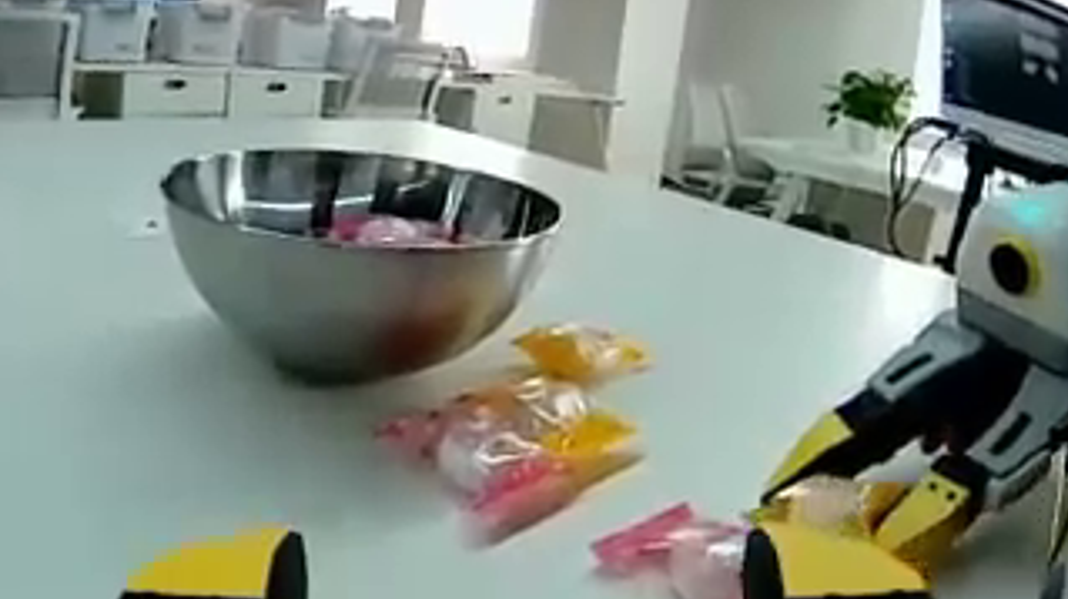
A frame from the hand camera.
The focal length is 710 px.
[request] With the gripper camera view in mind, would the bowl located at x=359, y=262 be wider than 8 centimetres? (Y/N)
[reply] Y
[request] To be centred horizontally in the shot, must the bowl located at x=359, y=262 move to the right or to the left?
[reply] right
